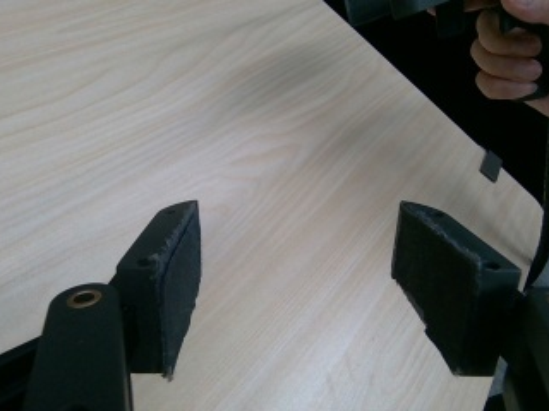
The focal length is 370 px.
The surface at <467, 386> and the surface at <253, 36>: which one is nearer to the camera?
the surface at <467, 386>
The surface at <35, 274> and the surface at <326, 112>: which one is nearer to the camera?
the surface at <35, 274>
The surface at <457, 185> and the surface at <47, 69>: which one is nearer to the camera?
the surface at <47, 69>
The surface at <371, 165> is how far from the camera? (Unit: cm)
35.0cm
How far from the surface at <371, 165> is the surface at <35, 274>? (Unit: cm)
27.8cm
